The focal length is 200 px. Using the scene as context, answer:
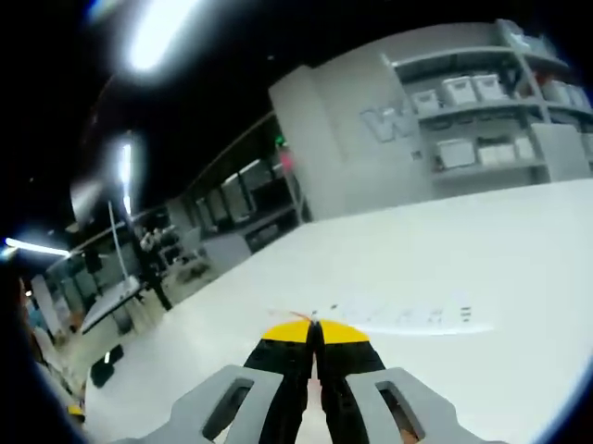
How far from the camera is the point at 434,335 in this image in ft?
0.572

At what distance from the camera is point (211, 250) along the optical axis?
2.332 meters

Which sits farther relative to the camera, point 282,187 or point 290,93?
point 282,187

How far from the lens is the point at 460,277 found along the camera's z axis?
0.780 ft

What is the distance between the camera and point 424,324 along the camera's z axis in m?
0.198

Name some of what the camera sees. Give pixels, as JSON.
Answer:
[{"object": "white table", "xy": [482, 268]}, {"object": "bag", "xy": [301, 317]}]

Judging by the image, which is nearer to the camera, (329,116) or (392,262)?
(392,262)

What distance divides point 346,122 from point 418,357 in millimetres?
2559

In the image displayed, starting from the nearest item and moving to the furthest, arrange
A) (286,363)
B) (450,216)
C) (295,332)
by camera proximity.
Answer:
(286,363), (295,332), (450,216)

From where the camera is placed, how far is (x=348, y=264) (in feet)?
1.436

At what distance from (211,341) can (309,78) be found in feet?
9.678

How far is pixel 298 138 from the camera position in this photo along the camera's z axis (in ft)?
8.248

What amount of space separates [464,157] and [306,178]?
206.7 cm

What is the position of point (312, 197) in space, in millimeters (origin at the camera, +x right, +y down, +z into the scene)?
(61, -449, 2715)

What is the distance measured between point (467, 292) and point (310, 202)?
2.593m

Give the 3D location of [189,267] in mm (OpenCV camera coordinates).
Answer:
(-2041, 656, 2891)

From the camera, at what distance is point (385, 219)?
63.8 cm

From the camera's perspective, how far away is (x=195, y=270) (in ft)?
9.515
